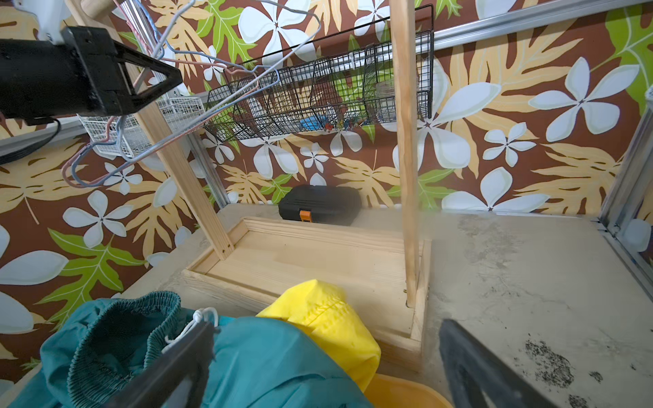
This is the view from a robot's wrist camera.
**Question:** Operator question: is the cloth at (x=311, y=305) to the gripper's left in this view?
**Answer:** Yes

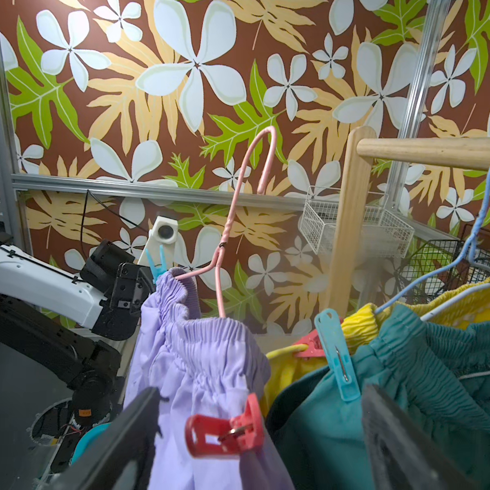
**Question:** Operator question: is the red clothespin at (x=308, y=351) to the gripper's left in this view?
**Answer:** No

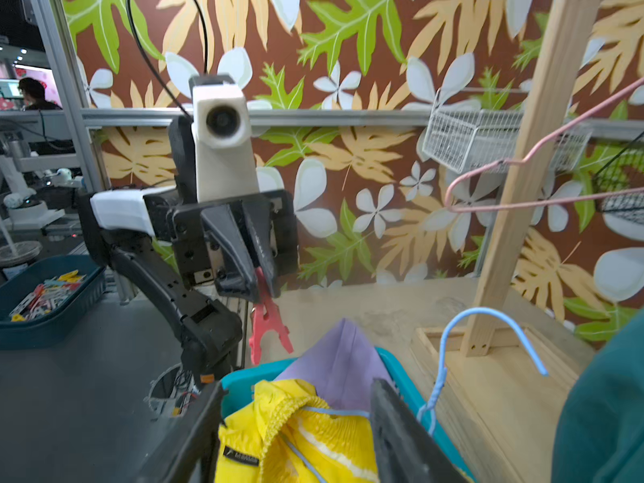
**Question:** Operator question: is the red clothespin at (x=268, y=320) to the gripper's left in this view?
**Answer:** Yes

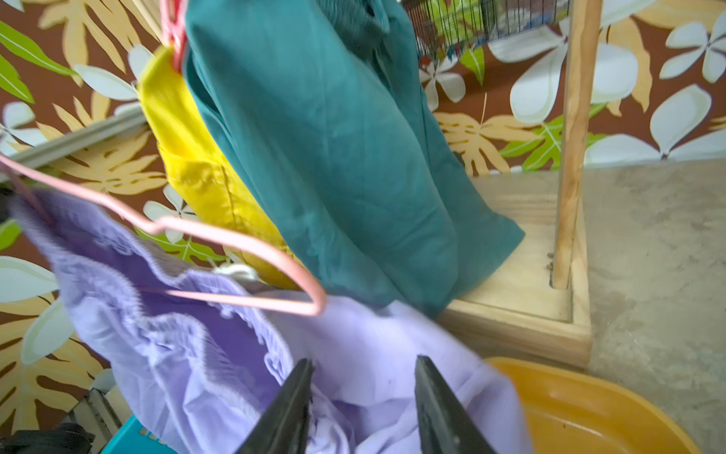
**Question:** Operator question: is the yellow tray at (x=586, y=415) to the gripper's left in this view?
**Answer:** No

